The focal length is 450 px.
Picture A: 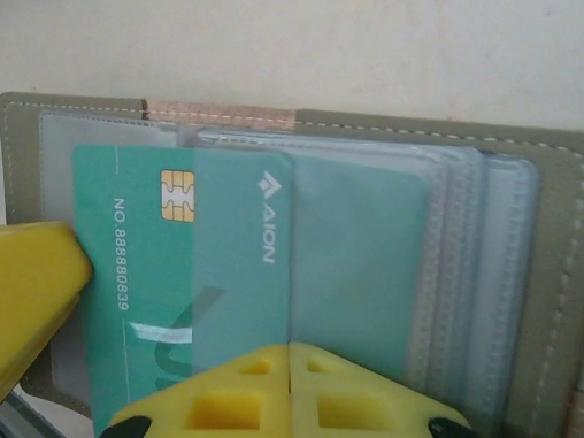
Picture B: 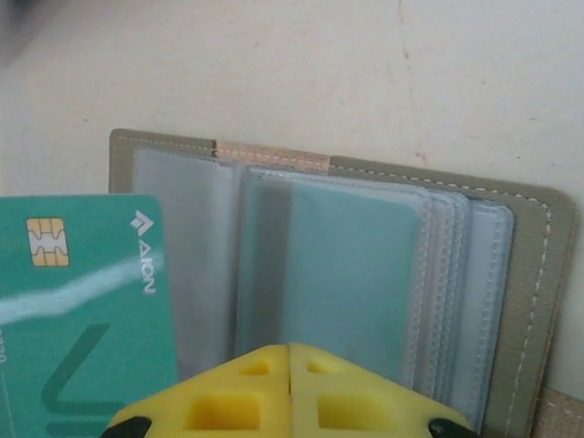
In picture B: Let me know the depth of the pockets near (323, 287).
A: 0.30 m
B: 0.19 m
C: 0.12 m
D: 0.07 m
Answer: C
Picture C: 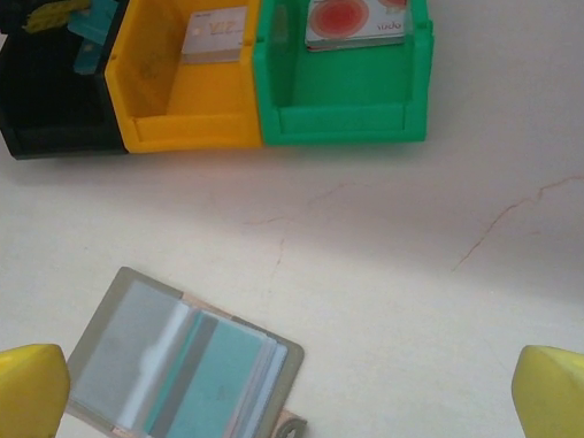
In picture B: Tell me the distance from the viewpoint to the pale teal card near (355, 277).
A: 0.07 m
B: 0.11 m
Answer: B
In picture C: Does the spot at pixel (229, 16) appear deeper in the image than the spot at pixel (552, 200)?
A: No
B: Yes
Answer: B
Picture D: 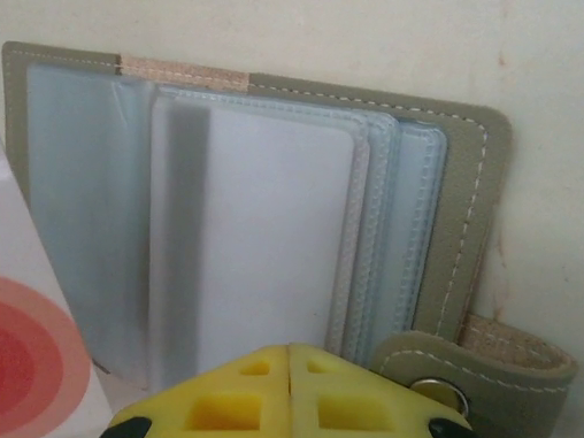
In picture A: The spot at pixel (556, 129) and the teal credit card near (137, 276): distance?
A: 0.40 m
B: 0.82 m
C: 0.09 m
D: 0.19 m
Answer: C
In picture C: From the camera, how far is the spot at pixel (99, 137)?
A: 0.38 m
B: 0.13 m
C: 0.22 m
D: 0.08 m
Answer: A
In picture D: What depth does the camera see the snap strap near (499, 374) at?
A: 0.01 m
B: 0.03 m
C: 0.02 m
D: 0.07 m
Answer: D
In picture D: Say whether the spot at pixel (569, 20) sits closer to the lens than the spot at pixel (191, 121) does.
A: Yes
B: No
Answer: A
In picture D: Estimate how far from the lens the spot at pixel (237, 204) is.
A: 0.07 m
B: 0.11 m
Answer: B
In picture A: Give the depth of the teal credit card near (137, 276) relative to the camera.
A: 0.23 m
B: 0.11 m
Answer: B
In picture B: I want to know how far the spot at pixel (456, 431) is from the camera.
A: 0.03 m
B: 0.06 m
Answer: B
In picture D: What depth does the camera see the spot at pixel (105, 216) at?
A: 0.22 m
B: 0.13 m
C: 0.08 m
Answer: B
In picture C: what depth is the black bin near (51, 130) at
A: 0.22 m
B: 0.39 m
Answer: B
